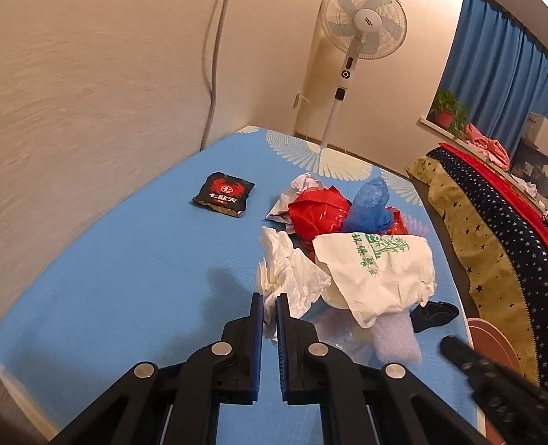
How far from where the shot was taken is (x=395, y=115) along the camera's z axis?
1343 millimetres

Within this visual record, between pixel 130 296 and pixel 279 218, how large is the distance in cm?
19.9

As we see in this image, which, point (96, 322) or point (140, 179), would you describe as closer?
point (96, 322)

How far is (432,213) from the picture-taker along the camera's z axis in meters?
0.838

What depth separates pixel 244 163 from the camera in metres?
0.434

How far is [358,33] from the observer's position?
90.7 cm

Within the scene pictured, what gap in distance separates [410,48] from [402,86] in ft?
0.874

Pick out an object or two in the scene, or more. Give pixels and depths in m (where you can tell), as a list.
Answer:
- crumpled white tissue (291, 274): 0.153 m
- potted plant (449, 111): 1.359 m
- black snack packet (224, 194): 0.334 m
- red bag (317, 213): 0.288 m
- standing fan (364, 22)
- black cloth (433, 314): 0.222 m

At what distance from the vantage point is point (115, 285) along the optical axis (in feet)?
0.611

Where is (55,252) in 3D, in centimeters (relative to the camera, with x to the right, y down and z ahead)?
(-21.3, 2.5, 17.4)

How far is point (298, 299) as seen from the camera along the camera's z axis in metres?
0.149

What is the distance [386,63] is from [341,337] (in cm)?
156.7

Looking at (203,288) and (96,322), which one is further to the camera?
(203,288)

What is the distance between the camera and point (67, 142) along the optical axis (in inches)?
6.05

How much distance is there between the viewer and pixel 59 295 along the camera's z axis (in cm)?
15.3

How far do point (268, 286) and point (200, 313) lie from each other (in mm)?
87

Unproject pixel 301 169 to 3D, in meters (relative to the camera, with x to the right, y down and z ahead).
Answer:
(0.054, -0.104, 0.482)

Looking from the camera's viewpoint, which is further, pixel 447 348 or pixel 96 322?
pixel 447 348
